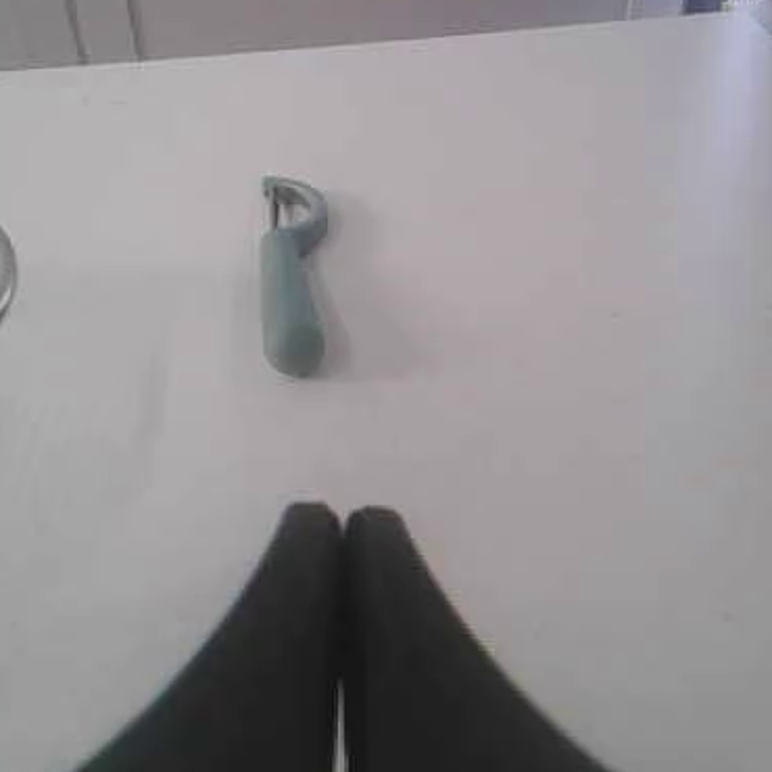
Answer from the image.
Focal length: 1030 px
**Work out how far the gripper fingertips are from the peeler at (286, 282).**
About 31.2 centimeters.

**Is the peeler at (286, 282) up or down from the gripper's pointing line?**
Down.

